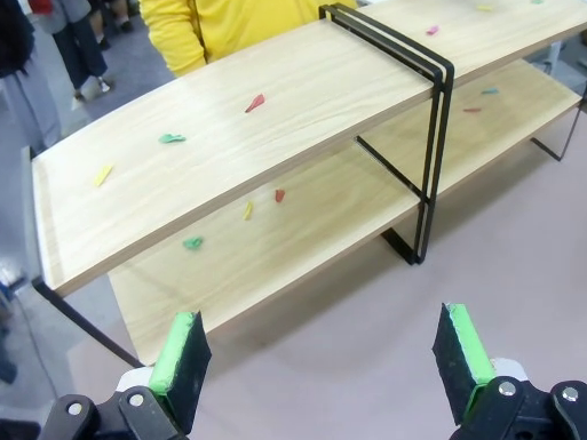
Prompt: Let me know the depth of the spot at (15, 45). (Unit: m) Use a full sentence.
Response: The photo places the spot at (15, 45) at a depth of 1.790 m.

Prompt: Find the depth of the spot at (315, 413). (Unit: m) Use a full sentence.
Response: The range from the camera to the spot at (315, 413) is 0.529 m.

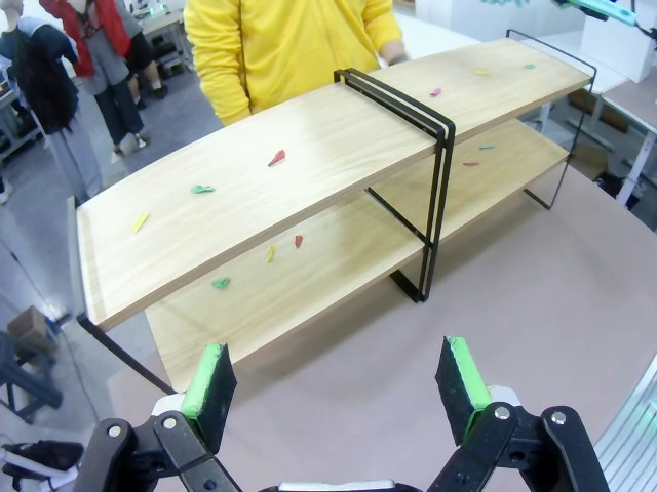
Prompt: Let me know the depth of the spot at (568, 404). (Unit: m) Use a full sentence.
Response: The photo places the spot at (568, 404) at a depth of 0.490 m.

Prompt: Find the depth of the spot at (134, 178). (Unit: m) Use a full sentence.
Response: The range from the camera to the spot at (134, 178) is 0.410 m.

